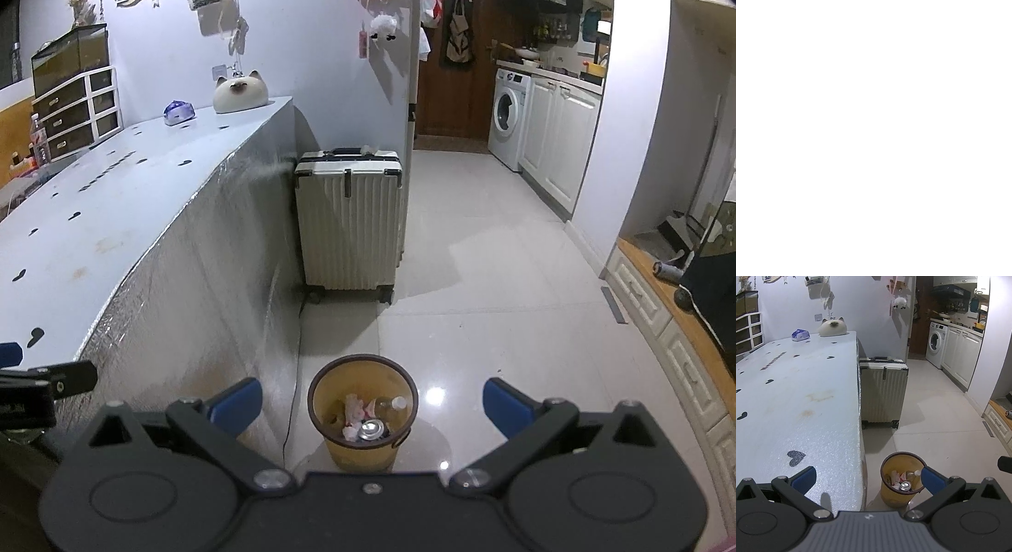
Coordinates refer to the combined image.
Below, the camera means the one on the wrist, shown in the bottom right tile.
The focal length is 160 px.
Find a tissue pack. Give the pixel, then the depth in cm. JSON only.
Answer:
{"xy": [800, 335], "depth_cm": 80.5}

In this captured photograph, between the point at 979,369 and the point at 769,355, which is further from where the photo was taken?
the point at 979,369

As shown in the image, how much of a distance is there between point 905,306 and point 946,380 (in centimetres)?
169.2

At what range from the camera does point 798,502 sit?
6.3cm

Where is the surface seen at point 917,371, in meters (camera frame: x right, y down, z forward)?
(0.700, -0.702, 2.457)

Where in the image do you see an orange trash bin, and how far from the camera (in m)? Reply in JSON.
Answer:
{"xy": [889, 497], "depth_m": 0.735}

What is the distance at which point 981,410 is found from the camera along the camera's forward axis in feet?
5.189

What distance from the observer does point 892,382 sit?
1.088 m

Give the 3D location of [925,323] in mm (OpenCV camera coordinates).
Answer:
(1066, -1920, 2792)

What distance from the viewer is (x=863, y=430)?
129.8cm

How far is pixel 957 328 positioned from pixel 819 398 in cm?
245.2

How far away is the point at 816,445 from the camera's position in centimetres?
20.3

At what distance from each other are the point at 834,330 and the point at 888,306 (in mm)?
445

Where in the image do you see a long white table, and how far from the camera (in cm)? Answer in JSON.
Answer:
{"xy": [784, 403], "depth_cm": 28.2}

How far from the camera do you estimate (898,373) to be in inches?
41.21

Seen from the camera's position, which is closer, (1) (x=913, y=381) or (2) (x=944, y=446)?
(2) (x=944, y=446)

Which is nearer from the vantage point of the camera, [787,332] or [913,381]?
[787,332]

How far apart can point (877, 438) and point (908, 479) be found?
49.3 centimetres

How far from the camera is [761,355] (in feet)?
2.132

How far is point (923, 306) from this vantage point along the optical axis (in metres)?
2.572
